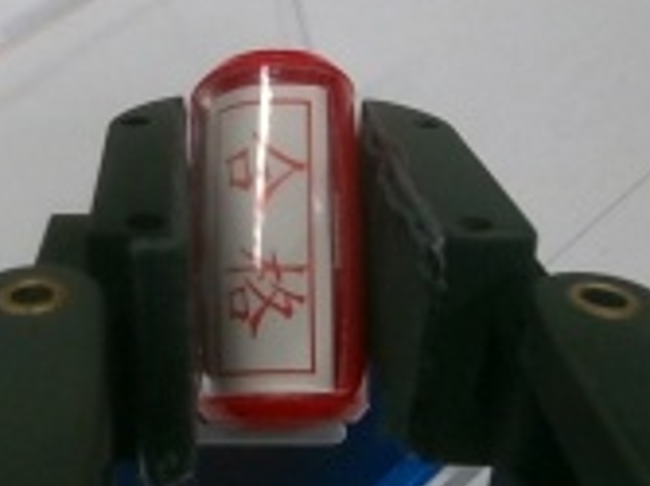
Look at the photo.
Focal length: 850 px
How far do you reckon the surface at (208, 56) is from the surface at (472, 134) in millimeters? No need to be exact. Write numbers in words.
Ninety millimetres.

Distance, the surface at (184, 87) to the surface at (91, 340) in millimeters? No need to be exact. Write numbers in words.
Two hundred fourteen millimetres.

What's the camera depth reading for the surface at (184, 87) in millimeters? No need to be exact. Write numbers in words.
Two hundred seventy-five millimetres.

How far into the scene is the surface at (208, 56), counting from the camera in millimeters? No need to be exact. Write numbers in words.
Two hundred eighty-one millimetres.

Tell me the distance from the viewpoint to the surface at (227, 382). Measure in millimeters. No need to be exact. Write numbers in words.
One hundred one millimetres.

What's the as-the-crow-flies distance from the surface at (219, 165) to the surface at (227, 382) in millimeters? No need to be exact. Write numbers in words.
Twenty-seven millimetres.

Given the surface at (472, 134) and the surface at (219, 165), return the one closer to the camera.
The surface at (219, 165).

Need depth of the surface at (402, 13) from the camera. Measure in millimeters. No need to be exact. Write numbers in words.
Two hundred ninety-four millimetres.

